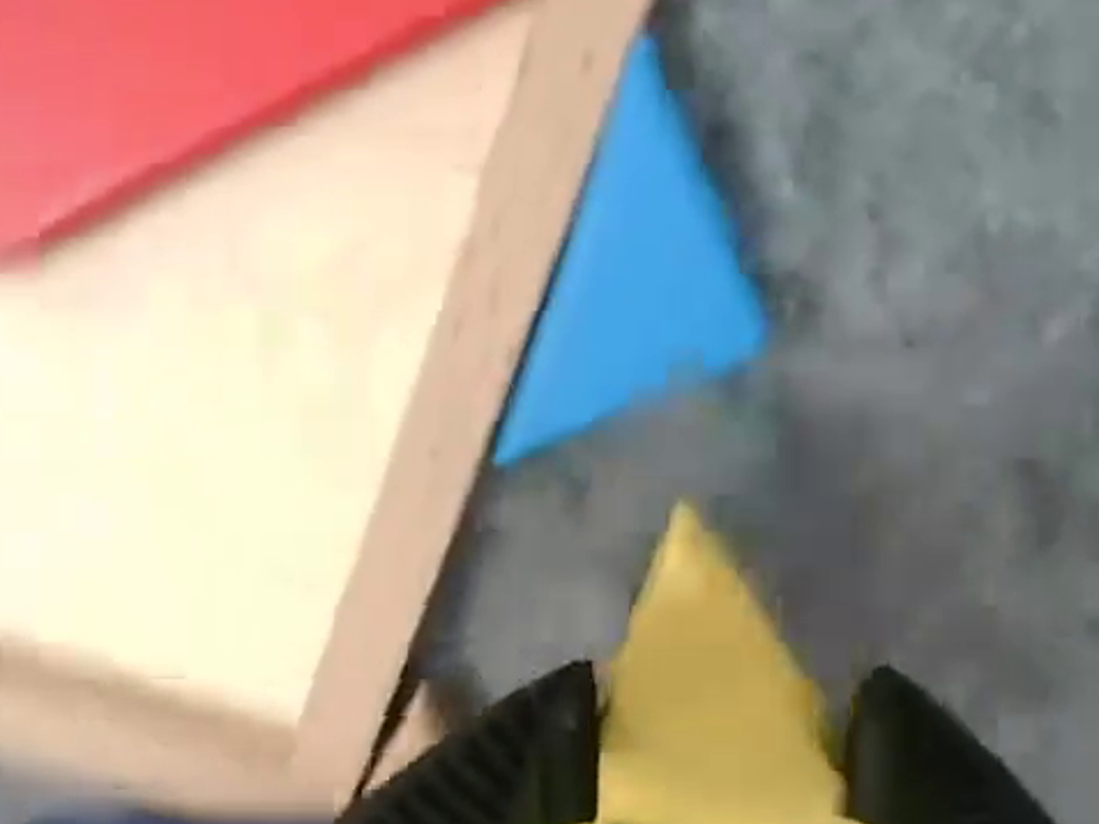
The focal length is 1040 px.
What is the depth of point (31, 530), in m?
0.13
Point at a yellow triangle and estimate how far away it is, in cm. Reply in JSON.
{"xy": [713, 716], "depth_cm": 13.1}
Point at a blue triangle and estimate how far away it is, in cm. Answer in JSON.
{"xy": [632, 325], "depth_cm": 11.3}
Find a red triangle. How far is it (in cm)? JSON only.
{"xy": [160, 72], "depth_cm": 10.1}
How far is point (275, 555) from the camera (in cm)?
12.9
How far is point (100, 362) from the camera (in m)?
0.12
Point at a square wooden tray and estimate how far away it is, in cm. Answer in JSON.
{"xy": [489, 392], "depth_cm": 11.6}
